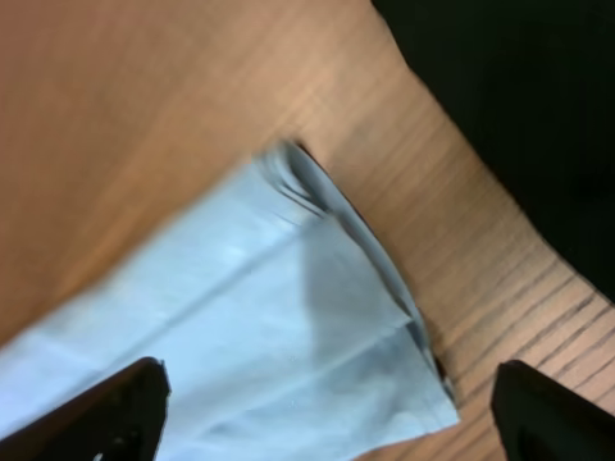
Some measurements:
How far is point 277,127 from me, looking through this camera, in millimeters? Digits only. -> 182
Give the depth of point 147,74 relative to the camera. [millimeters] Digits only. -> 188
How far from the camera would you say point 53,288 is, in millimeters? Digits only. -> 232
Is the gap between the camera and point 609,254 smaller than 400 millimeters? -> yes
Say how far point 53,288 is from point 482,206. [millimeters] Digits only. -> 224
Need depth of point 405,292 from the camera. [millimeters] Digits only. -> 189
